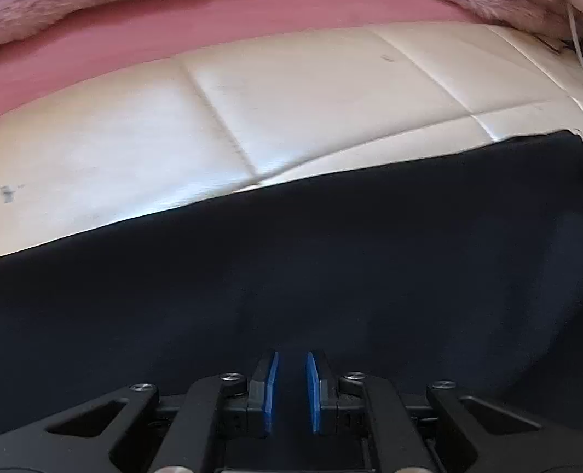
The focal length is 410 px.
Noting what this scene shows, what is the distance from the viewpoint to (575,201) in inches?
10.27

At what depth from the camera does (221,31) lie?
341mm

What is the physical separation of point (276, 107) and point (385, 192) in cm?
10.6

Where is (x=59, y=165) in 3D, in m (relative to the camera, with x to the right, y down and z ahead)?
(-0.155, -0.049, 0.239)

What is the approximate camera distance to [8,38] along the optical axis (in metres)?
0.27

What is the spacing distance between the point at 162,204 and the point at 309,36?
0.23m

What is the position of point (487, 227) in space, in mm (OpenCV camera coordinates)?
(124, -7, 238)

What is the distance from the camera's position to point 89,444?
62 mm

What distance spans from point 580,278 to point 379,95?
20.7cm

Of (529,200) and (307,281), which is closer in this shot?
(307,281)

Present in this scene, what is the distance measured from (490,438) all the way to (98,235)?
0.20 metres

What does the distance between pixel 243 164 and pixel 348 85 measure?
0.12 m

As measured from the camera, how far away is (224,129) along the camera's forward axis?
27.0 cm

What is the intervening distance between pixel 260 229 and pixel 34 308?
0.421ft

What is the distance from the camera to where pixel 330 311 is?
199mm

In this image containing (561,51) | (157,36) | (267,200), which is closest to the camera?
(267,200)

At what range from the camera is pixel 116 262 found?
0.20 m

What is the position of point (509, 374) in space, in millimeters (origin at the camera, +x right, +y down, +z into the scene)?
(116, 72, 186)

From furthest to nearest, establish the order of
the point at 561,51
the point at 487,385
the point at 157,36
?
the point at 561,51 → the point at 157,36 → the point at 487,385

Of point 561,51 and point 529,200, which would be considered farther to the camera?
point 561,51

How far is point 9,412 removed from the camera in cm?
14.9

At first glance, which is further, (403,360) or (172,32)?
(172,32)

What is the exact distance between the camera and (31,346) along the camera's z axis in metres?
0.17
